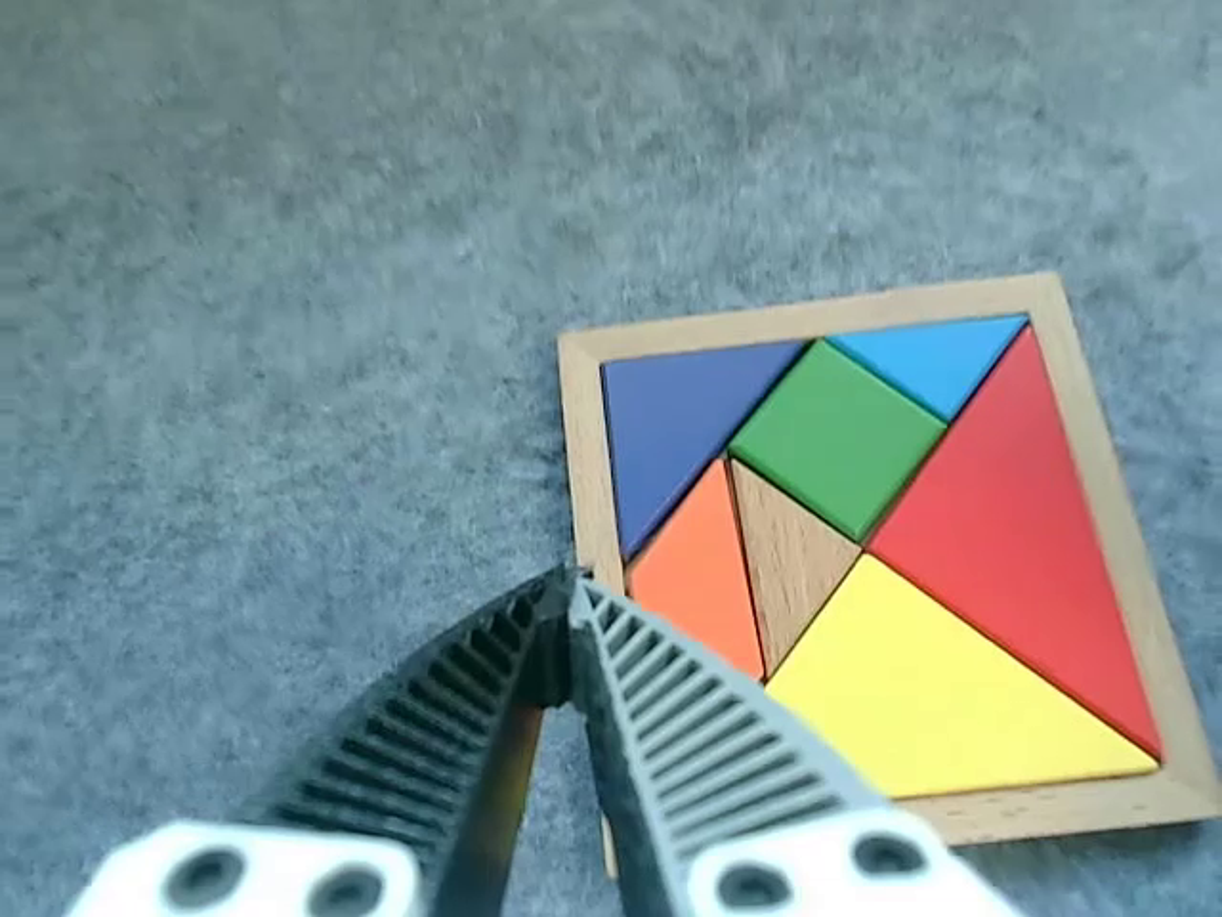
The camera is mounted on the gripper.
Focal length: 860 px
Question: Should the light blue triangle at pixel (940, 362) go left or right if it is to be horizontally centred in this photo? Answer in JSON.
Answer: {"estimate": "left"}

Question: The plain wooden triangle at pixel (799, 558): which way does the red triangle at pixel (990, 530) have to move to get there, right or left? Answer in JSON.
Answer: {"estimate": "left"}

Question: To get to the light blue triangle at pixel (940, 362), what vertical direction in the photo does the red triangle at pixel (990, 530) need to move in? Answer in JSON.
Answer: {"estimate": "up"}

Question: When the light blue triangle at pixel (940, 362) is moved to the plain wooden triangle at pixel (799, 558), is the motion up or down in the image? Answer in JSON.
Answer: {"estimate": "down"}

Question: If the camera stays put, does the green square need to go right or left to end up horizontally centred? Answer in JSON.
Answer: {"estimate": "left"}

Question: In this gripper camera view, is the green square too wide to fit between fingers that open to 1.9 cm? Answer in JSON.
Answer: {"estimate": true}

